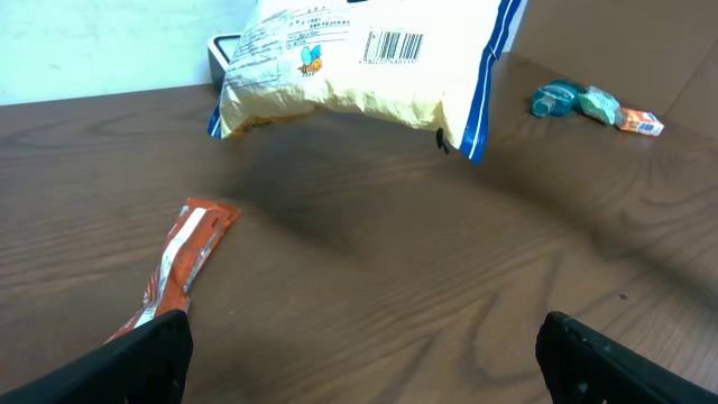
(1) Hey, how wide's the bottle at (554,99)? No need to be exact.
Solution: 0.09 m
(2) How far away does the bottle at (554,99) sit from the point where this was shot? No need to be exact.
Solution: 0.69 m
